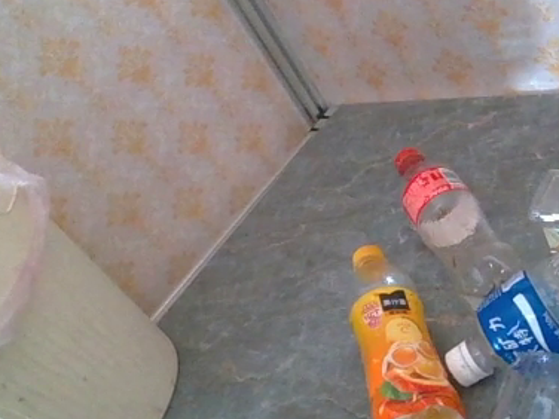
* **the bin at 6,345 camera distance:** 47.7 centimeters
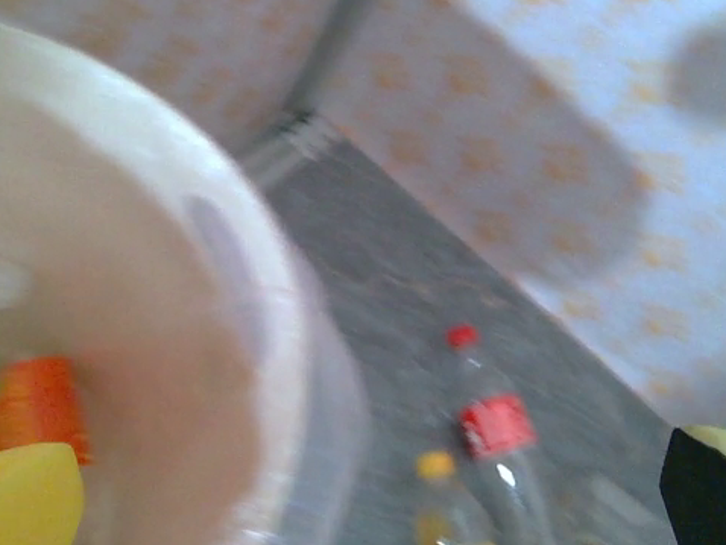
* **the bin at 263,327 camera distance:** 23.8 centimeters
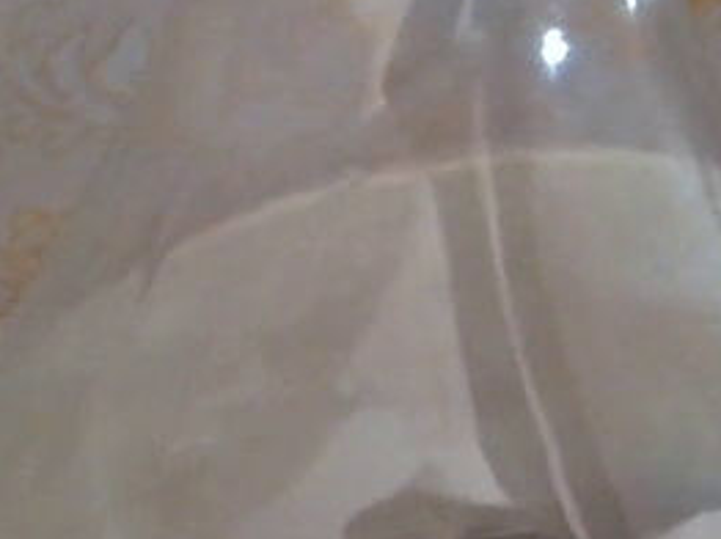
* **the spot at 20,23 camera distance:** 15.8 centimeters
